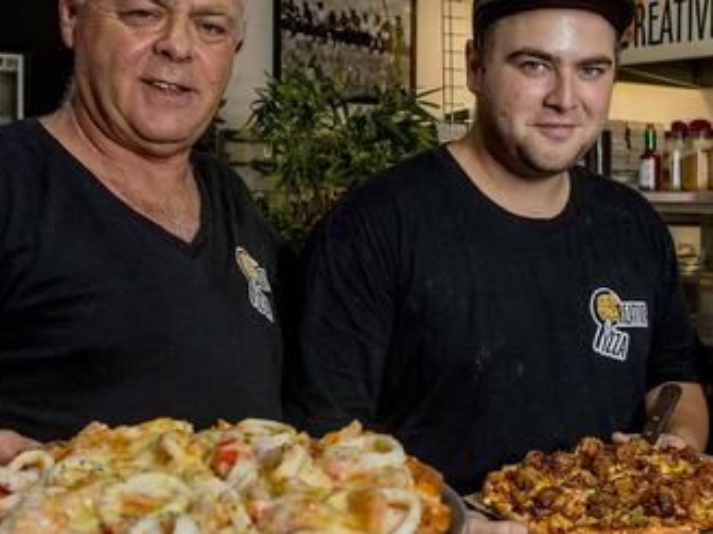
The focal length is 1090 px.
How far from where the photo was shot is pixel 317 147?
17.1ft

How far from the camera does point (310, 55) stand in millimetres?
7388

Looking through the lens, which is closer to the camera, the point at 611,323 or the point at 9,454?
the point at 9,454

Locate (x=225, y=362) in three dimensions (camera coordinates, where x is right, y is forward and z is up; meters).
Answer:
(-0.18, 1.54, -0.13)

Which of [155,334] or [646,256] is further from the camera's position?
[646,256]

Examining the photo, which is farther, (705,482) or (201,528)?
(705,482)

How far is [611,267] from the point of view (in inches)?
69.0

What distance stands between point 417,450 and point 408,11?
6.51 meters

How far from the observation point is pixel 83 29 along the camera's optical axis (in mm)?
1591

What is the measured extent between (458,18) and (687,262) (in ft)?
13.0

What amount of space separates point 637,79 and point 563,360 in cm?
559

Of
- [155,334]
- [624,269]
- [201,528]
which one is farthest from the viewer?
[624,269]

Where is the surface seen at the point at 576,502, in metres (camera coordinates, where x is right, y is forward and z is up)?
(0.30, 1.45, -0.32)

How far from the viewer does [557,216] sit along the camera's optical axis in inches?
68.8

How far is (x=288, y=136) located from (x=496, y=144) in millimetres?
3576

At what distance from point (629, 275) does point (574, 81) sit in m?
0.34

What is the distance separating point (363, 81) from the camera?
25.0ft

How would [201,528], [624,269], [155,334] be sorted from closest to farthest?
[201,528] → [155,334] → [624,269]

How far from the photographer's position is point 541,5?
165 centimetres

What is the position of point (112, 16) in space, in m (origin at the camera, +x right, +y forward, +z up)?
(-0.34, 1.55, 0.35)

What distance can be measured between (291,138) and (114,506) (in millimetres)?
4166

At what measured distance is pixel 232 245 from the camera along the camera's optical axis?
166 cm

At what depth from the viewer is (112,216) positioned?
1510 mm
